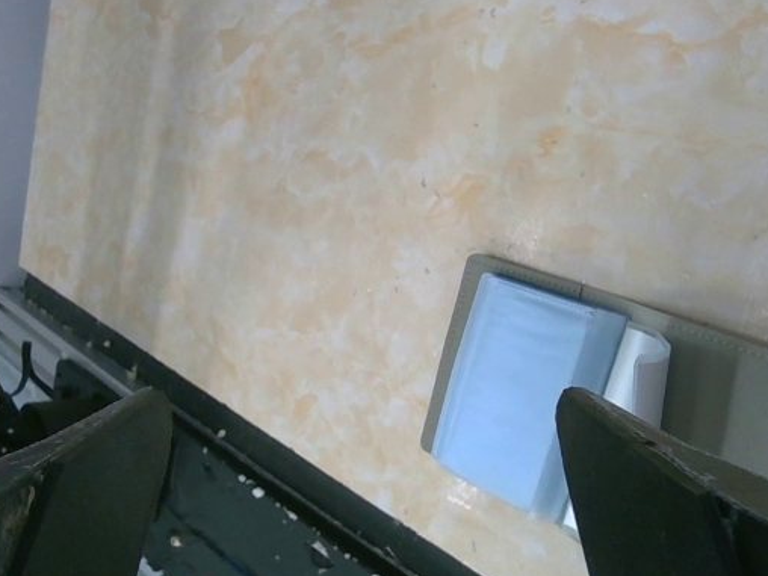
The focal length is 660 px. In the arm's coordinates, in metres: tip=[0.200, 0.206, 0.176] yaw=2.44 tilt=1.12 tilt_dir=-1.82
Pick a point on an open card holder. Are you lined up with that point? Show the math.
Open card holder: at (752, 396)
Going straight down, the gripper lands at: (626, 382)
Gap right in the image ≈ 0.047 m
Gap up in the image ≈ -0.004 m
Image right, in the arm's axes = (cos(yaw), sin(yaw)) = (cos(2.44), sin(2.44)) = (-0.764, 0.645)
Image up, in the arm's axes = (-sin(yaw), cos(yaw)) = (-0.645, -0.764)
Move = gap right × image right + gap up × image up = 0.047 × (-0.764, 0.645) + (-0.004) × (-0.645, -0.764) = (-0.033, 0.033) m
Goal = tip + move = (0.200, 0.206) + (-0.033, 0.033) = (0.167, 0.239) m
Distance to move = √((-0.033)² + 0.033²) = 0.047 m
Lined up (within 0.02 m)? 0.047 ≥ 0.02, so no
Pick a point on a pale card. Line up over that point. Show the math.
Pale card: at (643, 363)
Going straight down, the gripper lands at: (626, 382)
Gap right in the image ≈ 0.011 m
Gap up in the image ≈ 0.008 m
Image right, in the arm's axes = (cos(yaw), sin(yaw)) = (cos(2.44), sin(2.44)) = (-0.764, 0.645)
Image up, in the arm's axes = (-sin(yaw), cos(yaw)) = (-0.645, -0.764)
Move = gap right × image right + gap up × image up = 0.011 × (-0.764, 0.645) + 0.008 × (-0.645, -0.764) = (-0.014, 0.001) m
Goal = tip + move = (0.200, 0.206) + (-0.014, 0.001) = (0.186, 0.207) m
Distance to move = √((-0.014)² + 0.001²) = 0.014 m
Lined up already (within 0.02 m)? 0.014 < 0.02, so yes
